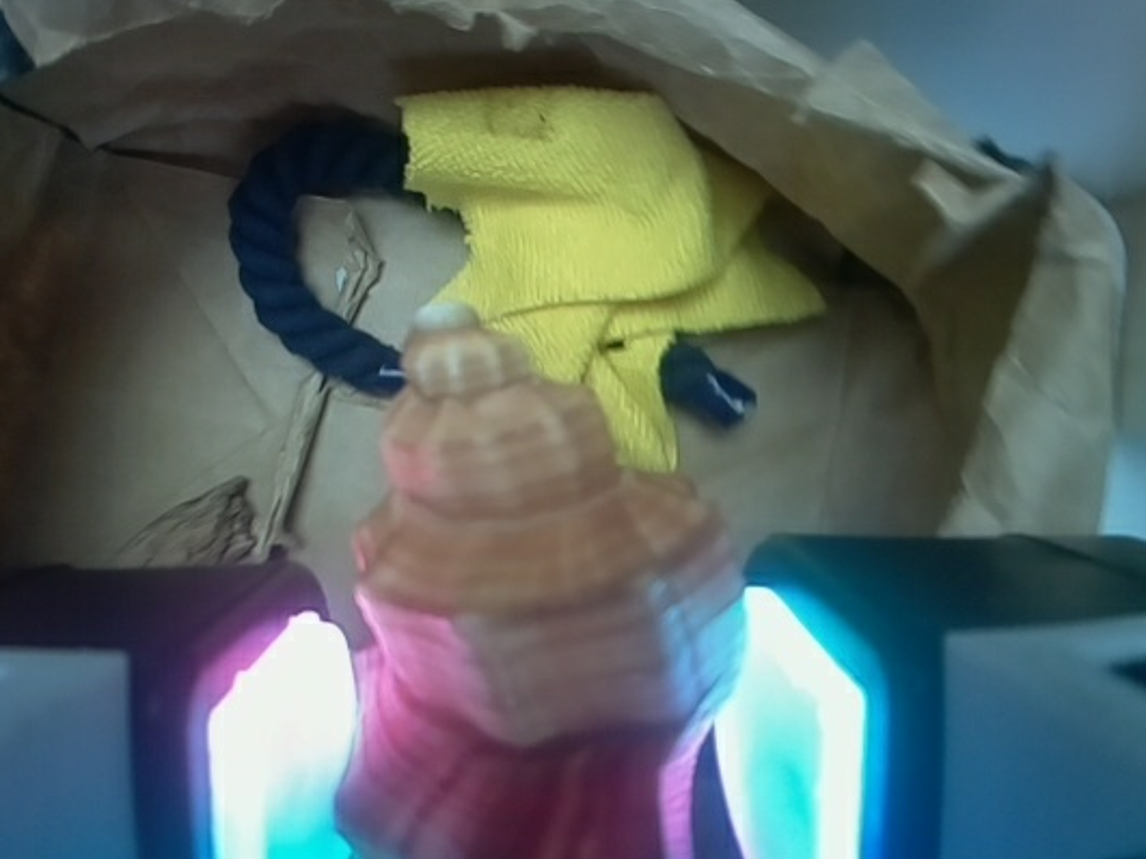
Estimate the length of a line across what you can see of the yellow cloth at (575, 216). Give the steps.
Physical size: about 8.9 cm
Opposite edges: (437, 93), (704, 331)
Apparent size = sqrt((704 - 437)^2 + (331 - 93)^2) = 358 px
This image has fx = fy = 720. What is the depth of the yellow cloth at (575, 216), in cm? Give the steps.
Depth = focal length * physical size / apparent size = 720 * 8.9 / 358 = 17.9 cm
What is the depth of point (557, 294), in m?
0.18
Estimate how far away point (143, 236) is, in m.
0.22
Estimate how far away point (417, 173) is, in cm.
17.8
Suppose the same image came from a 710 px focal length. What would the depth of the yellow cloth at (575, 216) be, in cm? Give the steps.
Depth = focal length * physical size / apparent size = 710 * 8.9 / 358 = 17.7 cm
